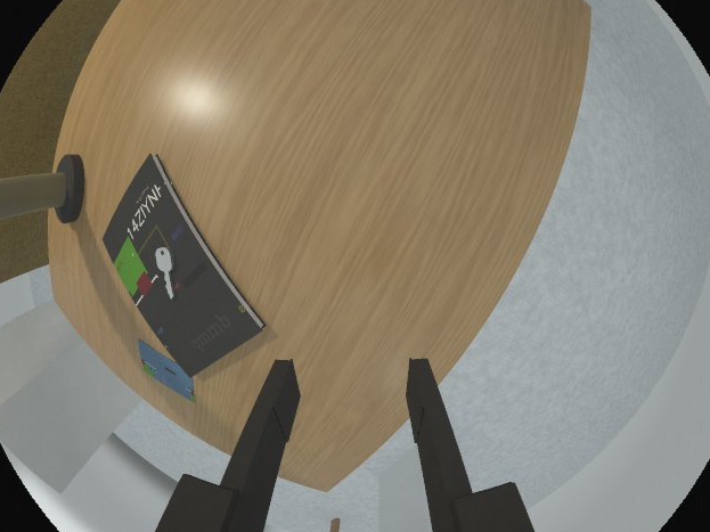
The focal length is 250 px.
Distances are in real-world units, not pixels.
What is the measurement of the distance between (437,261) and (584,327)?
5.455ft

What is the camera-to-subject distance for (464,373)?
1140mm

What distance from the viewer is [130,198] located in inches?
5.93

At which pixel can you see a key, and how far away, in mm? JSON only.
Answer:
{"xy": [166, 267], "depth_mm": 160}

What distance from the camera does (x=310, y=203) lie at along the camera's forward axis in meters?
0.154

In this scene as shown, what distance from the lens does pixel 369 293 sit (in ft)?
0.548

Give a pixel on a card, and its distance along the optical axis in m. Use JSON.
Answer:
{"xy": [165, 371], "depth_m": 0.207}

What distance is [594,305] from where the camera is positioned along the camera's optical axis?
0.998 m

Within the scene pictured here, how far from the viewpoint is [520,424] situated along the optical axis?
125.2cm

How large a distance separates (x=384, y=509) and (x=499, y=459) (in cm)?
105.5

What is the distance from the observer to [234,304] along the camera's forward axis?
0.546ft

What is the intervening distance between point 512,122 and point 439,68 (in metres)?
0.063

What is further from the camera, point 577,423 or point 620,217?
point 577,423

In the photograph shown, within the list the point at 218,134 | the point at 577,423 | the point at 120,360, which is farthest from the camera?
the point at 577,423

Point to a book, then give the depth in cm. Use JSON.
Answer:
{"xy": [196, 273], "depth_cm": 16.3}

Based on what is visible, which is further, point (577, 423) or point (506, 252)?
point (577, 423)

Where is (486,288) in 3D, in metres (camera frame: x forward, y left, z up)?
(0.161, -0.094, -0.016)

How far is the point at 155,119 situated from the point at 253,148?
11.7cm

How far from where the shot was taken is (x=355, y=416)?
199 mm

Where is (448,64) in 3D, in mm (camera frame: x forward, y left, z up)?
(122, -63, 139)
